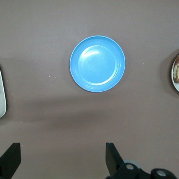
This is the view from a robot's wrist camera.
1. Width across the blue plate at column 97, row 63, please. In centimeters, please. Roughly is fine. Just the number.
20
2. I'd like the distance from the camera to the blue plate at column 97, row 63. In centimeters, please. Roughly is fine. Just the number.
53
